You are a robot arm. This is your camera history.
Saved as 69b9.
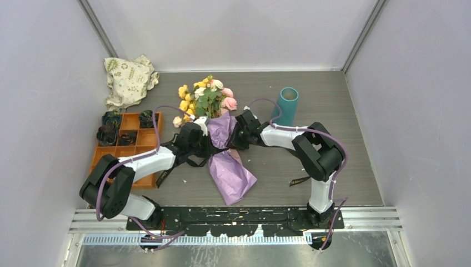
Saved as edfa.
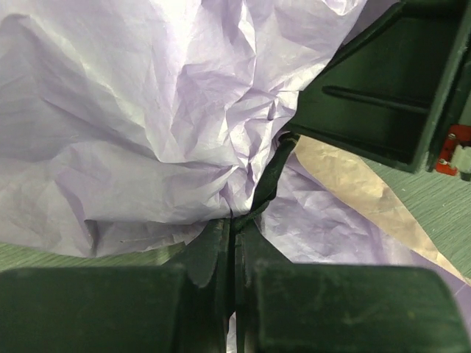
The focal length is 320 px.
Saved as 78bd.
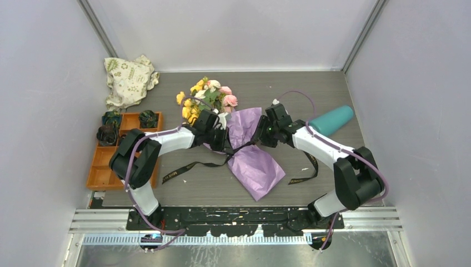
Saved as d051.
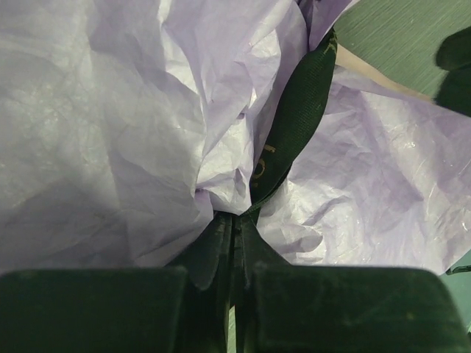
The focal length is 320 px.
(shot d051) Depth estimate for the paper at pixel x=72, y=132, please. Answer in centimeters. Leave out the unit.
12.2
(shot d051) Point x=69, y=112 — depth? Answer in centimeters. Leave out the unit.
12.0
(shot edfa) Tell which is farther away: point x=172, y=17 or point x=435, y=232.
point x=435, y=232
